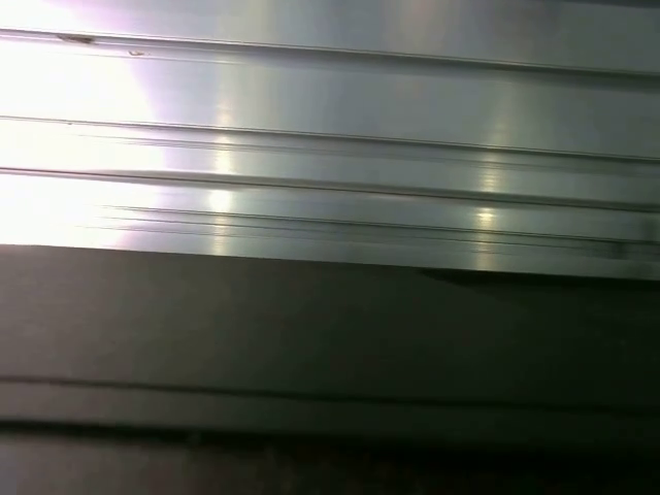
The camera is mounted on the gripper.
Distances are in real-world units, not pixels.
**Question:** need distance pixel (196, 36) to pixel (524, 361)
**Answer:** Around 21 centimeters

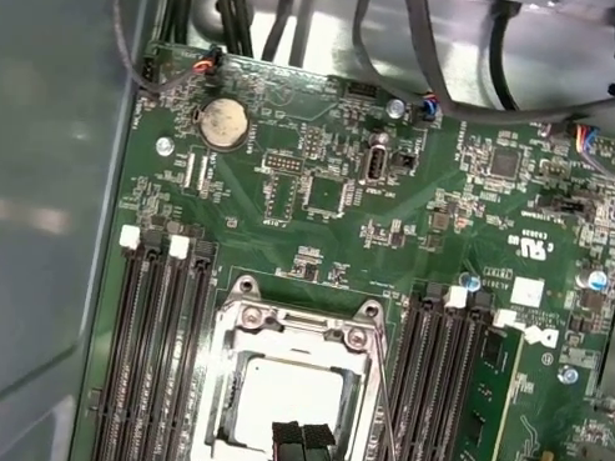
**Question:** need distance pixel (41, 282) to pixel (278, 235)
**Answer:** Around 10 centimeters

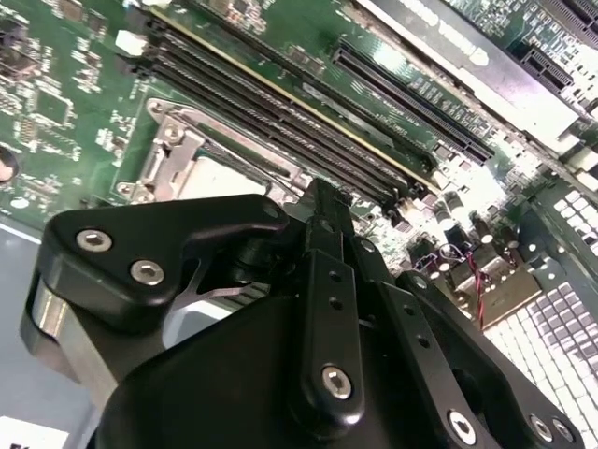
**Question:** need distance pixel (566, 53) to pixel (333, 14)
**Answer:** Around 10 centimeters

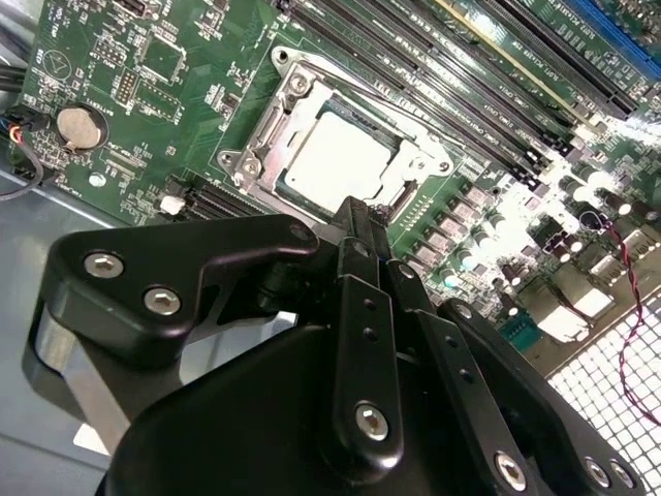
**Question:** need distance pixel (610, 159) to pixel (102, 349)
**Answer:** Around 24 centimeters

